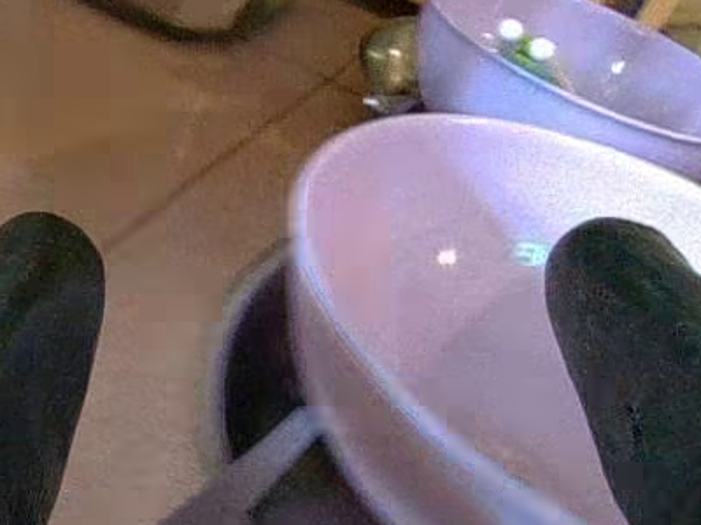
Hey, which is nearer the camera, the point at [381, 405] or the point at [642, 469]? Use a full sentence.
Depth-wise, of the point at [381, 405] and the point at [642, 469], the nearer is the point at [642, 469].
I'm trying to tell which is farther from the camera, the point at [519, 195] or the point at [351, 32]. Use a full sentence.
Between the point at [519, 195] and the point at [351, 32], the one lying at greater depth is the point at [351, 32].
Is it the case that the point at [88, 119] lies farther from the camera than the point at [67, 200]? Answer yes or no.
yes
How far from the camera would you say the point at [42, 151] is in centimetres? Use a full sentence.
The estimated depth of the point at [42, 151] from the camera is 23cm.
